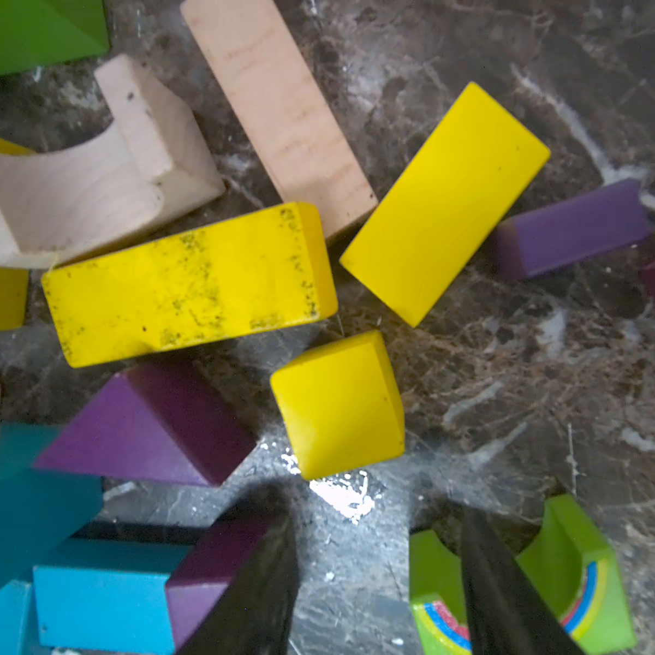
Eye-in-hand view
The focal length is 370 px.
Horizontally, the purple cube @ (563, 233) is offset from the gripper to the right.
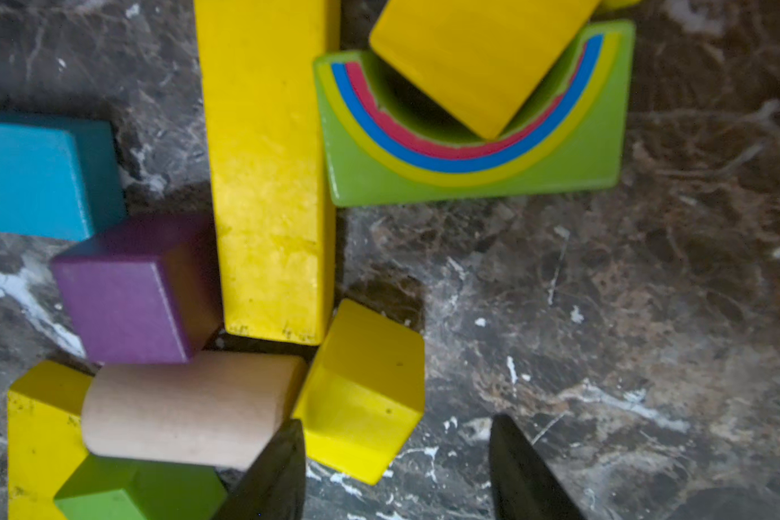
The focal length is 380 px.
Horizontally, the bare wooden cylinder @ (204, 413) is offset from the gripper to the left.
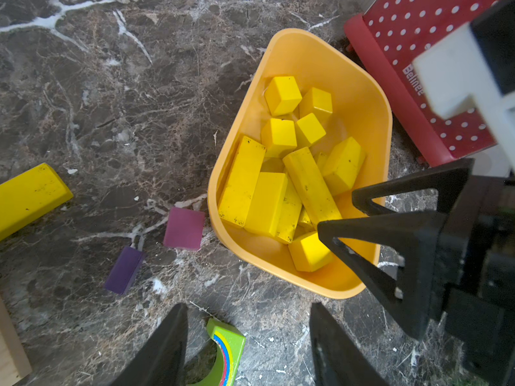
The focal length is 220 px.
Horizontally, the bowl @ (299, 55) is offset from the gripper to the right.
